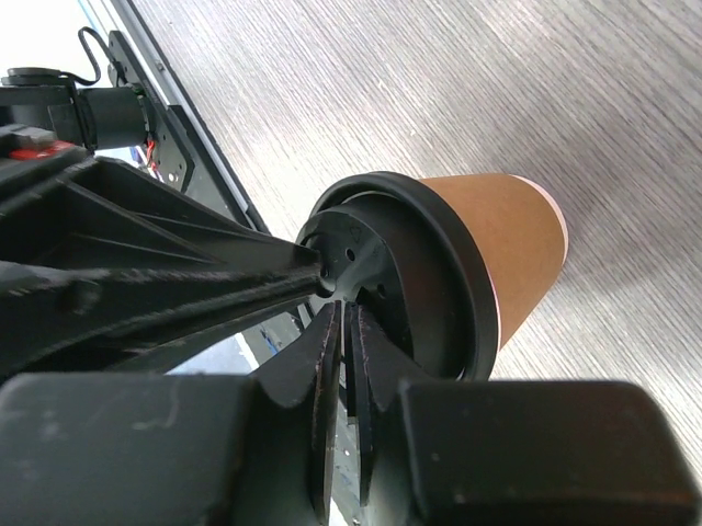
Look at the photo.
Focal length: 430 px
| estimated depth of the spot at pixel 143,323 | 11.2 cm |
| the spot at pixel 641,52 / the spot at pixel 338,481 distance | 40.3 cm |
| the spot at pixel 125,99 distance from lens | 43.9 cm |
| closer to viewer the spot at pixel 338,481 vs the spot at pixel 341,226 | the spot at pixel 341,226 |
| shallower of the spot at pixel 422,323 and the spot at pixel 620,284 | the spot at pixel 422,323 |
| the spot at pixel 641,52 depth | 15.2 cm |
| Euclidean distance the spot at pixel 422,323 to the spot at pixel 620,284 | 11.1 cm |
